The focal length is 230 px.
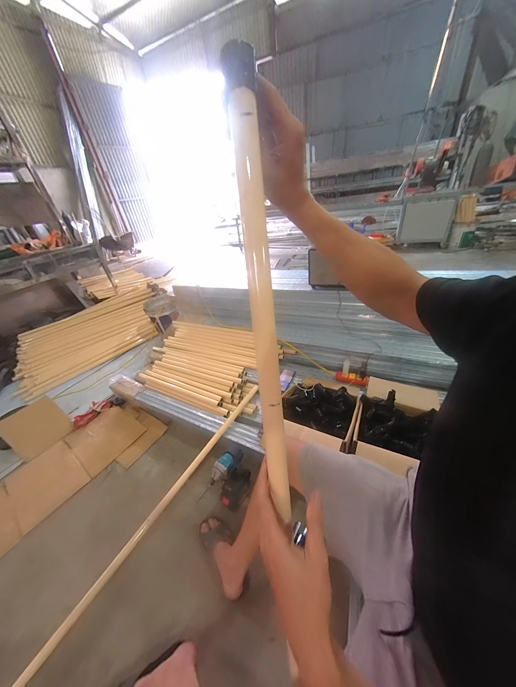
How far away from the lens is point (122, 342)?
6.859 feet

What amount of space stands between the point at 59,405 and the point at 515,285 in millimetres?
1993

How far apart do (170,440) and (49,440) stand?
2.512 feet

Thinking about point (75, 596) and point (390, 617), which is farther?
point (75, 596)

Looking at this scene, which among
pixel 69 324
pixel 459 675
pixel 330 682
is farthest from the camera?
pixel 69 324

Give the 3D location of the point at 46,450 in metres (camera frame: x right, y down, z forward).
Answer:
(-1.152, 0.584, 1.232)

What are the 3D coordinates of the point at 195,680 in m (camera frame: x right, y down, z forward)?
(-0.144, 0.779, 0.521)

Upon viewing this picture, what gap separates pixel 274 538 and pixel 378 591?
0.268 metres

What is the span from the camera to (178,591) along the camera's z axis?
711 millimetres

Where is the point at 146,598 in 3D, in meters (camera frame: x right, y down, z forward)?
(-0.346, 0.792, 0.699)

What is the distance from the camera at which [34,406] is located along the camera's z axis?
1.372m

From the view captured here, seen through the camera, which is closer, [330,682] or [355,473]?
[330,682]

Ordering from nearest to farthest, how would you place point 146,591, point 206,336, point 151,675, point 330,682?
1. point 330,682
2. point 151,675
3. point 146,591
4. point 206,336

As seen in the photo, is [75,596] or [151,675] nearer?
[151,675]

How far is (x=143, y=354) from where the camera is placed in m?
1.678

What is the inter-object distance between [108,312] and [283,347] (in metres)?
1.923

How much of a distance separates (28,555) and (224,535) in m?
0.819

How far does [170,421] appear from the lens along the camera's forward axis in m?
1.239

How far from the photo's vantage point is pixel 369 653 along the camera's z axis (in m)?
0.310

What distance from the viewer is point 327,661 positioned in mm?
210

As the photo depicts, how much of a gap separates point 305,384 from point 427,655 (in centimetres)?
83.9

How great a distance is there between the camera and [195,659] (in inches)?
22.26

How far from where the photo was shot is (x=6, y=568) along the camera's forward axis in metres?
0.866
